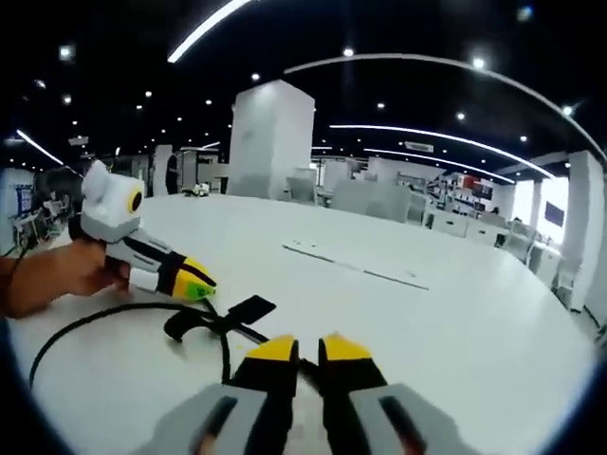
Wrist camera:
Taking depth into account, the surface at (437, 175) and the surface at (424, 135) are 1.48 m apart.
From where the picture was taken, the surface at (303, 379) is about 0.13 m away.
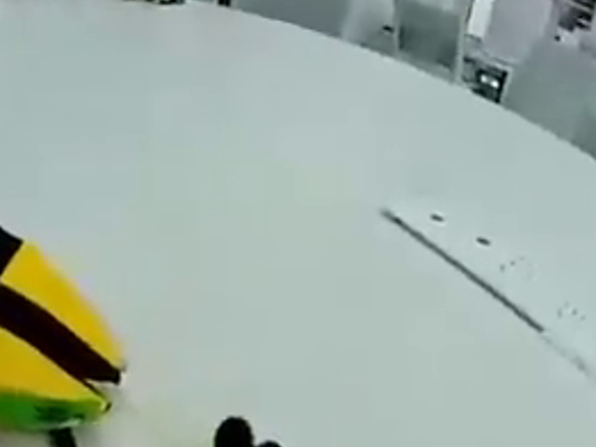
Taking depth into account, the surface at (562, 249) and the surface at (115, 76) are 0.46 m apart.
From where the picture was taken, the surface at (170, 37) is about 0.74 m away.
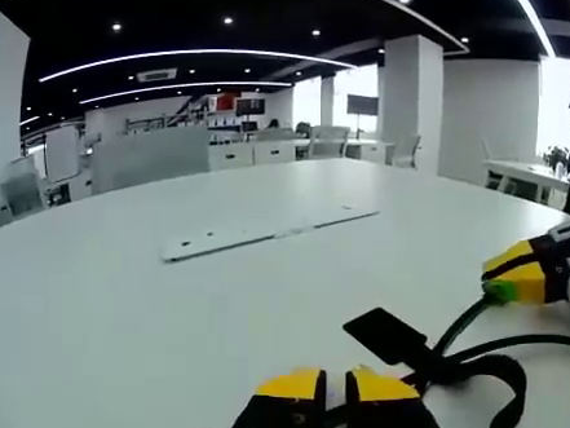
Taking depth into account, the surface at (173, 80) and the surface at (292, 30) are 3.48 m apart.
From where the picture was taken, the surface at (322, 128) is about 2.52 m away.
